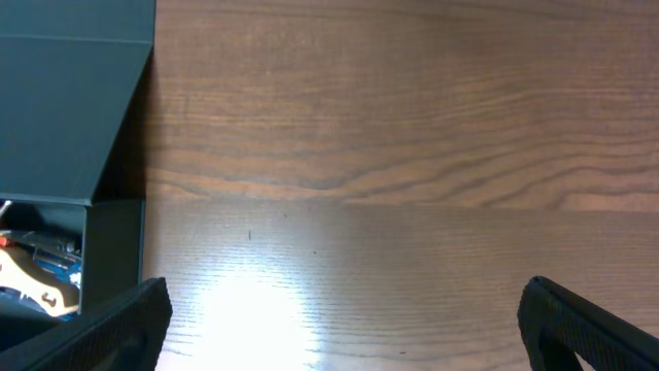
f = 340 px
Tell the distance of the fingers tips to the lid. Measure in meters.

0.422 m.

